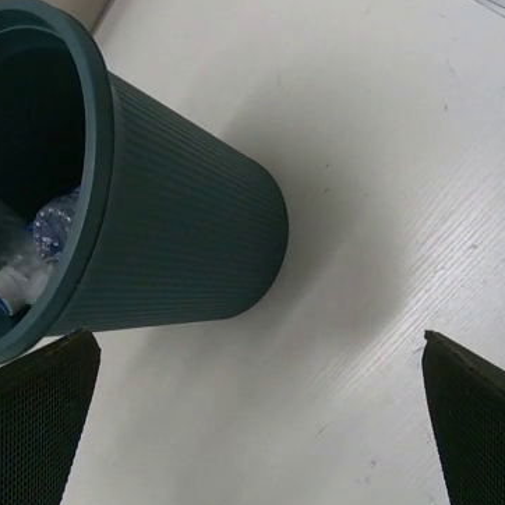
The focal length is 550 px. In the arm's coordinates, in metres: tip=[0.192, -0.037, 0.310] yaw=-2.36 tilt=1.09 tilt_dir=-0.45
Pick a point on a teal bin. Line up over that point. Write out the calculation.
Teal bin: at (20, 115)
Where the gripper would land: (488, 345)
Gap right in the image ≈ -0.308 m
Gap up in the image ≈ 0.175 m
Image right, in the arm's axes = (cos(yaw), sin(yaw)) = (cos(-2.36), sin(-2.36)) = (-0.710, -0.704)
Image up, in the arm's axes = (-sin(yaw), cos(yaw)) = (0.704, -0.710)
Move = gap right × image right + gap up × image up = -0.308 × (-0.710, -0.704) + 0.175 × (0.704, -0.710) = (0.342, 0.093) m
Target = tip + move = (0.192, -0.037) + (0.342, 0.093) = (0.534, 0.056) m
Length of the move = √(0.342² + 0.093²) = 0.354 m
Lined up before moving (within 0.02 m)? 0.354 ≥ 0.02, so no
